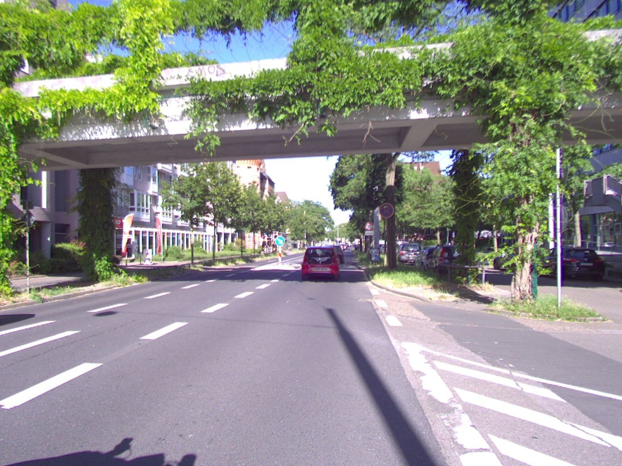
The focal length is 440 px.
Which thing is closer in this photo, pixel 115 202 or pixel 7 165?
pixel 7 165

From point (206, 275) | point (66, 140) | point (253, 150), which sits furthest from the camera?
point (206, 275)

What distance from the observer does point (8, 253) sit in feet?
38.9

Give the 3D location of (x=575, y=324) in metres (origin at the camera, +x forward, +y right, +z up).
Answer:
(9.61, 5.38, -1.83)

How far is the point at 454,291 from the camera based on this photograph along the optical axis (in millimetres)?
15447

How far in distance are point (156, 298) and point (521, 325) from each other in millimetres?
10291

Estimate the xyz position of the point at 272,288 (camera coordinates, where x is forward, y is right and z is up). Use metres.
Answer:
(17.22, -1.55, -2.13)

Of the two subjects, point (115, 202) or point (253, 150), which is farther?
point (115, 202)

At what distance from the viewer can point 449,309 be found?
1198 cm

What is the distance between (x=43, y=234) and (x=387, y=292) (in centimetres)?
2035

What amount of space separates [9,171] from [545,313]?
46.3 ft

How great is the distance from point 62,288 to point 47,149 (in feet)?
19.4

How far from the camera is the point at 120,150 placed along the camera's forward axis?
51.0 feet

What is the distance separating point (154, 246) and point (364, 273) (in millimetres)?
22556

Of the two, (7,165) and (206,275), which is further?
(206,275)

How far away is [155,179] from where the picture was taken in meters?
43.7

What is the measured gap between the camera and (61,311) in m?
10.9

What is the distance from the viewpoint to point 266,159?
50.9ft

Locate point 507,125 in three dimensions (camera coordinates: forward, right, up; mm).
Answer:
(10717, 4520, 2423)

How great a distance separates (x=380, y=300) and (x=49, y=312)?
30.8 ft

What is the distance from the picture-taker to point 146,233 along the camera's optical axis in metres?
40.1

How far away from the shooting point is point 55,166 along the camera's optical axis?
16.1 meters

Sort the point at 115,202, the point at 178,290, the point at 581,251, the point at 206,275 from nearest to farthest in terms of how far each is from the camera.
1. the point at 178,290
2. the point at 115,202
3. the point at 581,251
4. the point at 206,275
